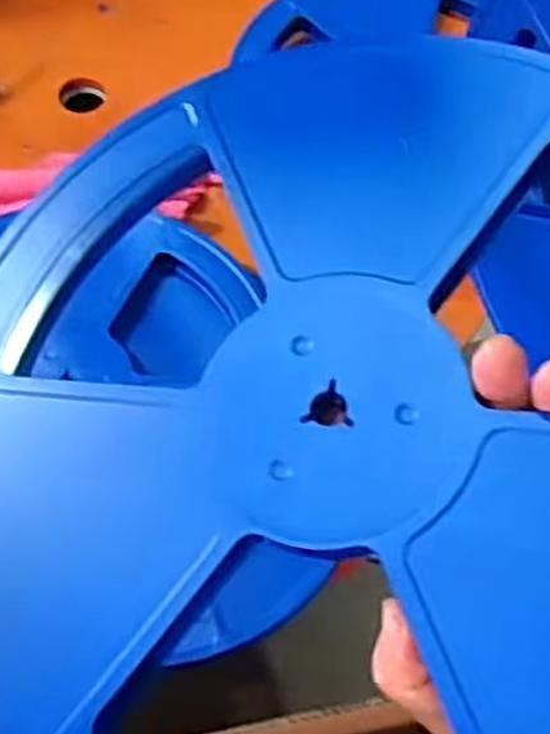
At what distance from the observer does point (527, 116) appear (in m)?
0.36

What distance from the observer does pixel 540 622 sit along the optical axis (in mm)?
290

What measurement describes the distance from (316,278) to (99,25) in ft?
2.23

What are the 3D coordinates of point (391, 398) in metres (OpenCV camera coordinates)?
(0.041, 0.011, 0.332)

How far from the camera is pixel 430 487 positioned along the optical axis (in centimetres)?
31.4

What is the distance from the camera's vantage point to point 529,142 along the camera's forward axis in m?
0.36

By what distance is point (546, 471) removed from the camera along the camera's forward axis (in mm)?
306

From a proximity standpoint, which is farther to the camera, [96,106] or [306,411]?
[96,106]

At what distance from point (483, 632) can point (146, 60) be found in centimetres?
77.7

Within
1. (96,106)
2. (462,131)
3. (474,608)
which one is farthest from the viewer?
(96,106)

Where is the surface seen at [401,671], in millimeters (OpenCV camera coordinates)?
(42, 100, 312)

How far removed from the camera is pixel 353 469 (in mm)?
326

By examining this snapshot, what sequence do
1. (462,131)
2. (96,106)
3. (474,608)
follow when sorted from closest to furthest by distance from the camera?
(474,608) < (462,131) < (96,106)

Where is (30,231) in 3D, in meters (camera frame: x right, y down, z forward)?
(-0.107, -0.059, 0.416)

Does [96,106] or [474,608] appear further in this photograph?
[96,106]

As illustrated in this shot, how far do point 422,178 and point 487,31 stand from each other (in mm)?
179

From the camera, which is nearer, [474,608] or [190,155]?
[474,608]

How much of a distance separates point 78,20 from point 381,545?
0.77m

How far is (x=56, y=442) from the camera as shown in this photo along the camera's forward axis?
365 millimetres

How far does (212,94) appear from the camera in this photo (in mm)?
407

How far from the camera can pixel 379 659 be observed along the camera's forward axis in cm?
31.5

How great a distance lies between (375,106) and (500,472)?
0.16 meters

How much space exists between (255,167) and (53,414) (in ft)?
0.42
